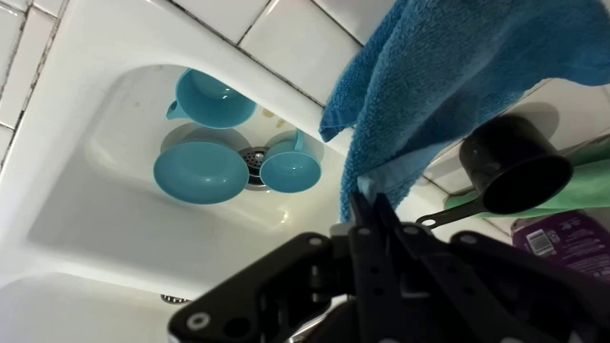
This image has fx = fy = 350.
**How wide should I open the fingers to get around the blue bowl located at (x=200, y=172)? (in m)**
Approximately 0.145 meters.

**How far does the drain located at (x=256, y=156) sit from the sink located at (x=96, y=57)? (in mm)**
I'd say 330 millimeters.

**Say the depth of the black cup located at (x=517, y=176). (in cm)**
Approximately 31.7 centimeters.

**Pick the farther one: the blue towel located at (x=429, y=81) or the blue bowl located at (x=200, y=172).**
I think the blue bowl.

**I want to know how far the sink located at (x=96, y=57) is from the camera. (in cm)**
Maybe 24.1 centimeters.

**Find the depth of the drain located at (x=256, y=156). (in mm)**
It's 560 millimeters away.

